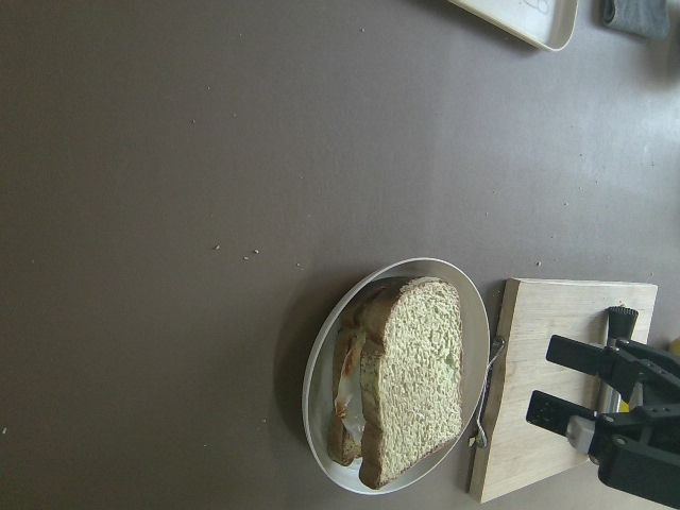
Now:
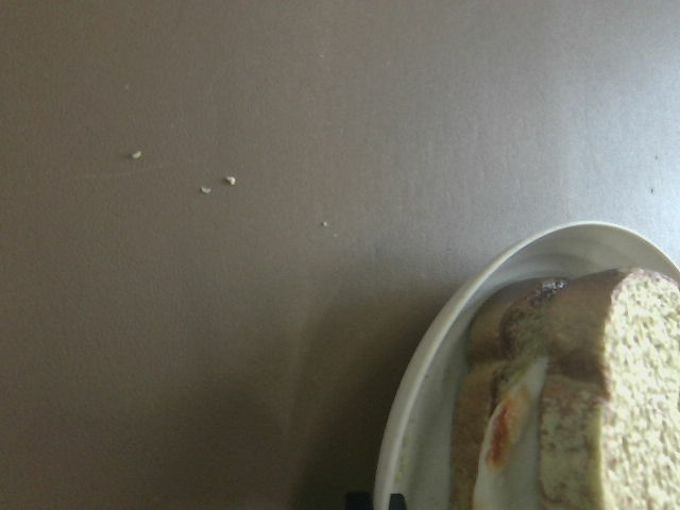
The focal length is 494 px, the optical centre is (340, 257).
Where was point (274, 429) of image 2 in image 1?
[270, 356]
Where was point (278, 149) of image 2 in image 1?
[278, 232]
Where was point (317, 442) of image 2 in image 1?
[287, 360]
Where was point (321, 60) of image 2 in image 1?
[301, 180]
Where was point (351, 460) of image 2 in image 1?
[301, 366]
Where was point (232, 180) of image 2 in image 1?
[257, 251]
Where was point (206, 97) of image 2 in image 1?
[246, 212]
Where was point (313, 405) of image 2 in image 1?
[287, 345]
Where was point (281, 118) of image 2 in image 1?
[279, 216]
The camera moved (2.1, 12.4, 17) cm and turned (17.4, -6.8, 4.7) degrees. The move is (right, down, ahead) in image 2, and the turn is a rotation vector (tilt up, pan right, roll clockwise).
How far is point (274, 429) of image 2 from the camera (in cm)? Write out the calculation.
In image 1: (270, 356)
Lens distortion: small
Without the rotation = (270, 356) rotated by (-17.4, 6.8, -4.7) degrees = (341, 530)
Parallax in y = 530 − 429 = 101 px
Pixels from centre = 530 − 257 = 273 px
Depth = (focal length × move down − pixels from centre × move ahead) / parallax = (494 × 12.4 − 273 × 17) / 101 = (6125.6 − 4641) / 101 = 1484.6 / 101 = 14.7 cm
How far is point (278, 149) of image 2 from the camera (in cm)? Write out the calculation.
In image 1: (278, 232)
Lens distortion: small
Without the rotation = (278, 232) rotated by (-17.4, 6.8, -4.7) degrees = (341, 387)
Parallax in y = 387 − 149 = 238 px
Pixels from centre = 387 − 257 = 130 px
Depth = (focal length × move down − pixels from centre × move ahead) / parallax = (494 × 12.4 − 130 × 17) / 238 = (6125.6 − 2210) / 238 = 3915.6 / 238 = 16.5 cm
